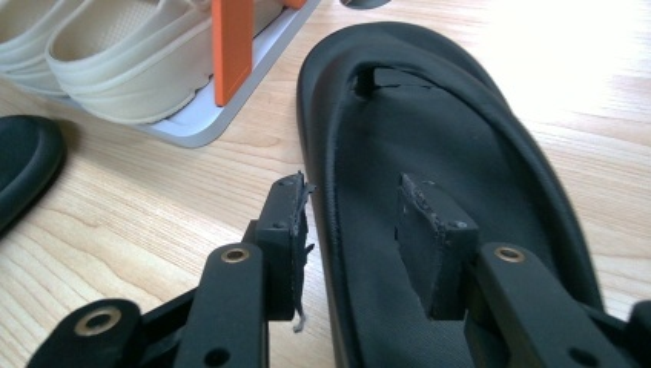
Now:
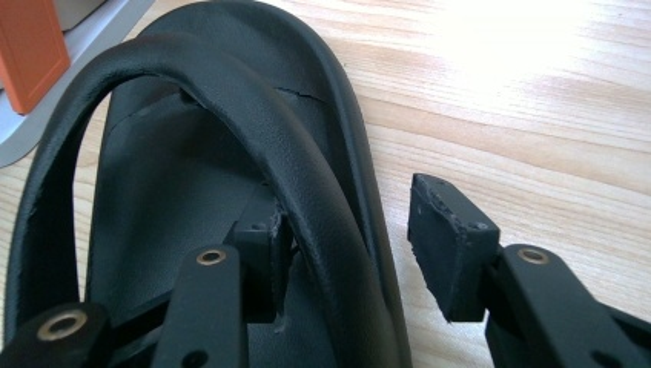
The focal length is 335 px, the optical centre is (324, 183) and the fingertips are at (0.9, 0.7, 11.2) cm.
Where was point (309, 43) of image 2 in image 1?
[457, 51]
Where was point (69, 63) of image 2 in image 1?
[251, 69]
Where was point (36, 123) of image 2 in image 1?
[228, 112]
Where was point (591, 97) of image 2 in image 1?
out of view
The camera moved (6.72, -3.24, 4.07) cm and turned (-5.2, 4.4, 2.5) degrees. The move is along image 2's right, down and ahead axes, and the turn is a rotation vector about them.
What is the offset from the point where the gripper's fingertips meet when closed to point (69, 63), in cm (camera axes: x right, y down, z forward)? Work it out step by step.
Same point in image 1: (251, 69)
Lens distortion: small
With the camera's turn undone = (251, 69) rotated by (5.2, -4.4, -2.5) degrees = (214, 35)
Shift in x = 214 − 69 = 145 px
Pixels from centre = 214 − 324 = -110 px
Depth = (focal length × move right − pixels from centre × move ahead) / shift = (335 × 6.72 − (-110) × 4.07) / 145 = (2251.2 − (-447.7)) / 145 = 2698.9 / 145 = 18.6 cm
Right of the camera ≈ -14.3 cm
Down from the camera ≈ -6.8 cm
From the fingertips = (right, down, depth) − fingertips = (-14.3, -6.8, 18.6) − (0.9, 0.7, 11.2) = (-15.2, -7.5, 7.4) cm
Would closing now pinch that exact spot? no
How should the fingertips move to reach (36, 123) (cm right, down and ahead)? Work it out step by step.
Same point in image 1: (228, 112)
Lens distortion: small
With the camera's turn undone = (228, 112) rotated by (5.2, -4.4, -2.5) degrees = (193, 82)
Shift in x = 193 − 36 = 157 px
Pixels from centre = 193 − 324 = -131 px
Depth = (focal length × move right − pixels from centre × move ahead) / shift = (335 × 6.72 − (-131) × 4.07) / 157 = (2251.2 − (-533.17)) / 157 = 2784.37 / 157 = 17.7 cm
Right of the camera ≈ -15.4 cm
Down from the camera ≈ -3.2 cm
From the fingertips = (right, down, depth) − fingertips = (-15.4, -3.2, 17.7) − (0.9, 0.7, 11.2) = (-16.3, -3.9, 6.5) cm
Would closing now pinch that exact spot? no
